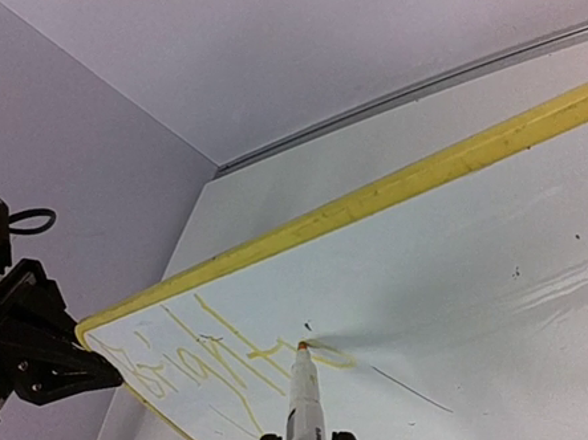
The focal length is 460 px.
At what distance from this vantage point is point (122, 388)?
65.3 centimetres

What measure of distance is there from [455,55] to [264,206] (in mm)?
320

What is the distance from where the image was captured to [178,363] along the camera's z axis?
0.20 meters

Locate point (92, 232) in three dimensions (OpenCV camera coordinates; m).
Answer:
(-0.337, 0.021, 0.715)

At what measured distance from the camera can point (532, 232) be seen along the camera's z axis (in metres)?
0.09

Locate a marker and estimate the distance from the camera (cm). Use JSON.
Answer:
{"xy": [303, 404], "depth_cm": 11.3}

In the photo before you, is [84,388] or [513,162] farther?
[84,388]

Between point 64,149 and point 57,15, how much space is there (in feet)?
0.75

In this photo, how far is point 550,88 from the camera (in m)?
0.36

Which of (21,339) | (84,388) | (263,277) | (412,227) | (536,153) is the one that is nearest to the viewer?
(536,153)

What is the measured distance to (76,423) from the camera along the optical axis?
62.4 cm

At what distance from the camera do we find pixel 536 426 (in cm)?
13.3

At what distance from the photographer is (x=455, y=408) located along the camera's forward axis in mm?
142

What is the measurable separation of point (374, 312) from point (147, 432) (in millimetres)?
522

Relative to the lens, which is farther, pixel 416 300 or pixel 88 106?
pixel 88 106

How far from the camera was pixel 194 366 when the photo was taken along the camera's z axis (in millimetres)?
193

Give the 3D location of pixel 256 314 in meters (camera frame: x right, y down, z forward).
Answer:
(-0.012, 0.032, 0.150)

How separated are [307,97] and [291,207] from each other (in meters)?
0.18
